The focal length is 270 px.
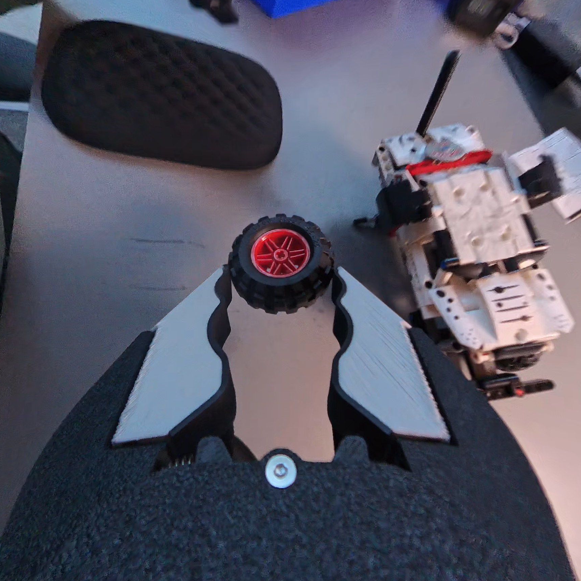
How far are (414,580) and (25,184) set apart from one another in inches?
10.88

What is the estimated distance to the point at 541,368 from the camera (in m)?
0.25

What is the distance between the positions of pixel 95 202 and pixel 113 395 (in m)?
0.18

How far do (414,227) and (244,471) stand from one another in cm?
16.5

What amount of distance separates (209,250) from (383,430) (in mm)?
178

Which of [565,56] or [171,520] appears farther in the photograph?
[565,56]

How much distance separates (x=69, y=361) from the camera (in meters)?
0.16

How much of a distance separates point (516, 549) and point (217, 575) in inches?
1.93

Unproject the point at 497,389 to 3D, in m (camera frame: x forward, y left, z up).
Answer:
(0.194, -0.145, -0.070)

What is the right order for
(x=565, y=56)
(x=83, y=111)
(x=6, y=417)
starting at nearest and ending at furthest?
(x=6, y=417)
(x=83, y=111)
(x=565, y=56)

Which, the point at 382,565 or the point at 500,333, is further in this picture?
the point at 500,333

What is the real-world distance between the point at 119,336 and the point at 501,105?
1.745 ft

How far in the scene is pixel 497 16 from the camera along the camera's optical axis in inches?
16.13

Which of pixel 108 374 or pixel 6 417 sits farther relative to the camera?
pixel 6 417

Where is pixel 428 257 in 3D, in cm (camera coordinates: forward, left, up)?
(17.9, -8.9, 2.1)

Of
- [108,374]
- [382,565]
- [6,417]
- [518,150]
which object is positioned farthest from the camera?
[518,150]

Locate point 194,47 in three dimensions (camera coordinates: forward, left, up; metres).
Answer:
(0.242, 0.085, 0.214)

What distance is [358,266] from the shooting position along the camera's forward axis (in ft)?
0.78

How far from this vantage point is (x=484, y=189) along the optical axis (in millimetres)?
167

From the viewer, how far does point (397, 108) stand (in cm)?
32.4

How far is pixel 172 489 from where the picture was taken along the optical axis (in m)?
0.05

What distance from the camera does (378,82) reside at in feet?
1.09

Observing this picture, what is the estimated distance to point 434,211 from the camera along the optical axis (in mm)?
163
